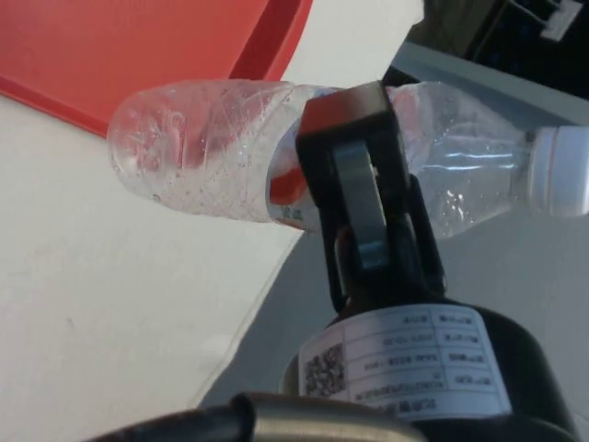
What is the depth value of pixel x=514, y=51 (cm)?
Answer:
244.3 cm
Estimate how far pixel x=514, y=51 lies from pixel x=279, y=347 in the physical scene. In cm, please.
Answer:
176.8 cm
Quick one: depth of pixel x=516, y=52 (cm)?
Answer:
244.0 cm
Which has more distance from the camera: pixel x=16, y=277 or pixel x=6, y=105?
Answer:
Pixel x=16, y=277
Looking at this photo, what's the depth of pixel x=200, y=287 (cm)?
Answer:
65.6 cm
What distance separates pixel x=16, y=277 from pixel x=6, y=105 (cm)?
Answer:
14.9 cm
depth from camera for pixel x=279, y=347
In cm, please.
Answer:
145.5 cm
